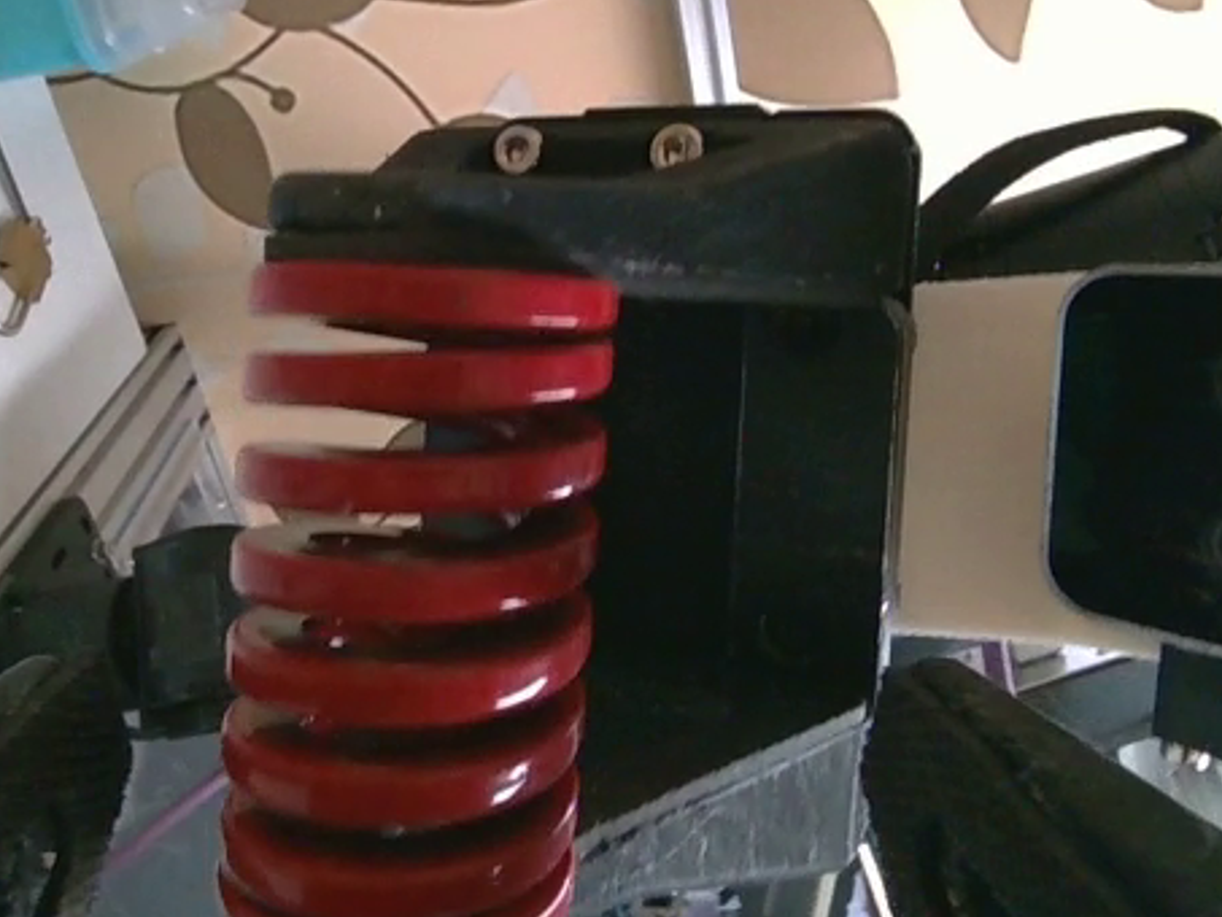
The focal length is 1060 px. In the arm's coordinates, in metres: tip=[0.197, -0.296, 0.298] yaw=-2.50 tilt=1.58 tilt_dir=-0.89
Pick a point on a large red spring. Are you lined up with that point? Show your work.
Large red spring: pixel (408, 713)
Where the gripper would land, going straight down: (465, 725)
Offset right in the picture ≈ -0.007 m
Offset up in the picture ≈ -0.006 m
Picture right, in the arm's axes = (cos(yaw), sin(yaw)) = (cos(-2.50), sin(-2.50)) = (-0.801, -0.598)
Picture up, in the arm's axes = (-sin(yaw), cos(yaw)) = (0.598, -0.801)
Move = offset right * picture right + offset up * picture up = -0.007 * (-0.801, -0.598) + (-0.006) * (0.598, -0.801) = (0.002, 0.009) m
New position = tip + move = (0.197, -0.296) + (0.002, 0.009) = (0.199, -0.287) m
Length of the move = sqrt(0.002^2 + 0.009^2) = 0.009 m
Lined up (within 0.02 m)? 0.009 < 0.02, so yes
